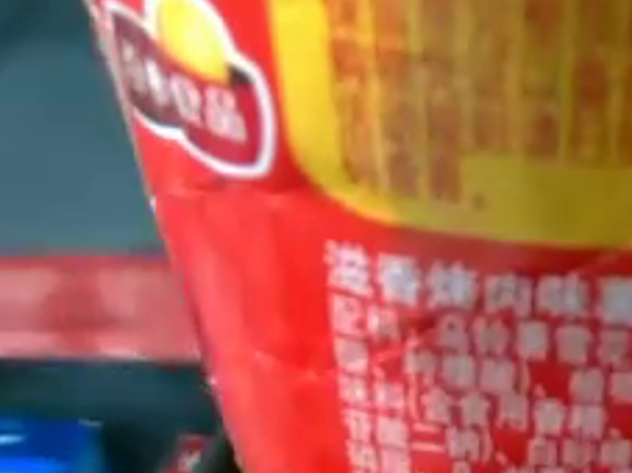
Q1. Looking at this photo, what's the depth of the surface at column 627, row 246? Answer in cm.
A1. Depth: 4.3 cm.

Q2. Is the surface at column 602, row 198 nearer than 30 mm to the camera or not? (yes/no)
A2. no

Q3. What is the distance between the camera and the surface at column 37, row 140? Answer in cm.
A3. Its depth is about 41.2 cm.

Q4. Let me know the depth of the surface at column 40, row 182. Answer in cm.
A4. The camera is 39.6 cm from the surface at column 40, row 182.

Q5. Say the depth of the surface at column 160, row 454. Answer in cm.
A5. Roughly 65.8 cm from the viewpoint.

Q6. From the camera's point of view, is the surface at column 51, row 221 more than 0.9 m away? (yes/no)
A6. no

